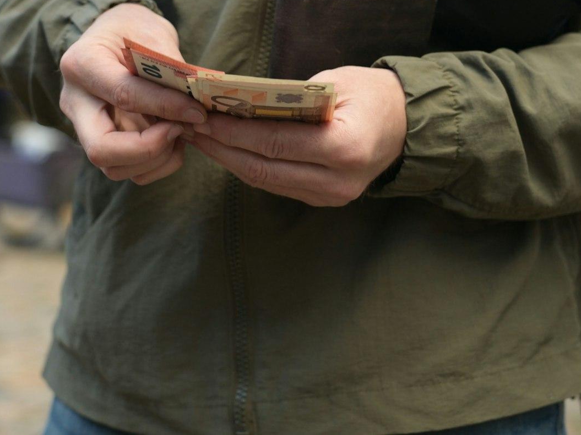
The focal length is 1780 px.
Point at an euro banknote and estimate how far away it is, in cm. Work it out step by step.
Location: (234, 88)
Endpoints: (124, 62), (334, 110)
Size in the image = √((334 − 124)² + (110 − 62)²) = 215 px
Physical size ≈ 13.5 cm
Distance = focal length × physical size ÷ size in the image = 1780 × 13.5 ÷ 215 = 111.8 cm
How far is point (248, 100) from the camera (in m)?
1.12
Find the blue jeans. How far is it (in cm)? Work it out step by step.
Location: (498, 425)
Endpoints: (48, 425), (564, 429)
Size in the image = √((564 − 48)² + (429 − 425)²) = 516 px
Physical size ≈ 37.3 cm
Distance = focal length × physical size ÷ size in the image = 1780 × 37.3 ÷ 516 = 128.7 cm
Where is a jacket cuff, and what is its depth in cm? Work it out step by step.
Location: (425, 128)
Endpoints: (422, 194), (427, 60)
Size in the image = √((427 − 422)² + (194 − 60)²) = 134 px
Physical size ≈ 9.0 cm
Distance = focal length × physical size ÷ size in the image = 1780 × 9.0 ÷ 134 = 119.6 cm
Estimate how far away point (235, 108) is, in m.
1.13
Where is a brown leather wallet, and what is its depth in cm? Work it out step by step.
Location: (347, 23)
Endpoints: (274, 34), (433, 10)
Size in the image = √((433 − 274)² + (34 − 10)²) = 161 px
Physical size ≈ 11.1 cm
Distance = focal length × physical size ÷ size in the image = 1780 × 11.1 ÷ 161 = 122.7 cm
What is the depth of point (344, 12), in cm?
122.2
